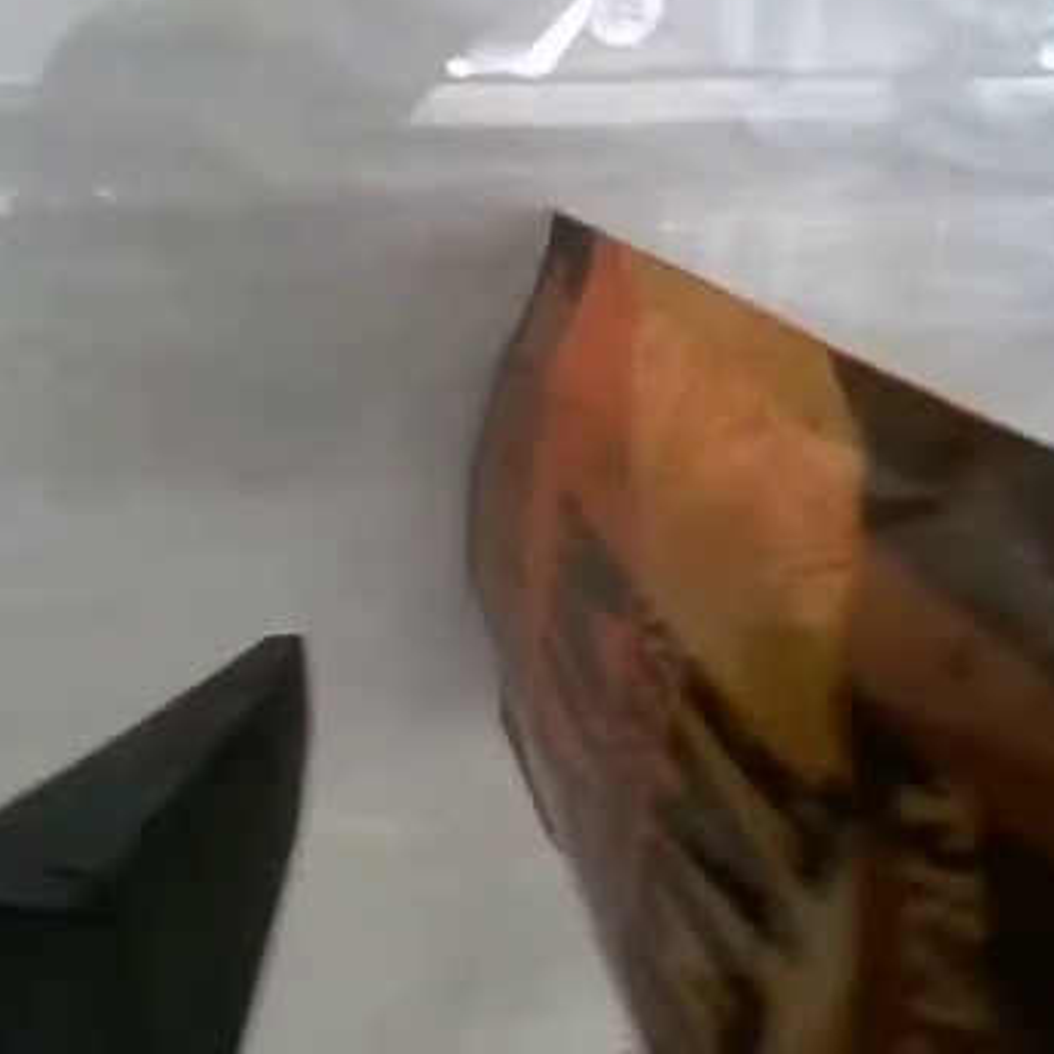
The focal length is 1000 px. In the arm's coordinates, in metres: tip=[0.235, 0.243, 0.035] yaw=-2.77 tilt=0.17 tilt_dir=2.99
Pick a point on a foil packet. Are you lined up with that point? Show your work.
Foil packet: pixel (837, 715)
Spot straight below the gripper: (543, 675)
Gap right in the image ≈ 0.006 m
Gap up in the image ≈ 0.028 m, ignoring height (the point only appears below the landing spot because of the viewpoint)
Image right, in the arm's axes = (cos(yaw), sin(yaw)) = (cos(-2.77), sin(-2.77)) = (-0.932, -0.363)
Image up, in the arm's axes = (-sin(yaw), cos(yaw)) = (0.363, -0.932)
Move = gap right × image right + gap up × image up = 0.006 × (-0.932, -0.363) + 0.028 × (0.363, -0.932) = (0.005, -0.028) m
New position = tip + move = (0.235, 0.243) + (0.005, -0.028) = (0.240, 0.215) m
Length of the move = √(0.005² + (-0.028)²) = 0.028 m
Lined up (within 0.02 m)? 0.028 ≥ 0.02, so no
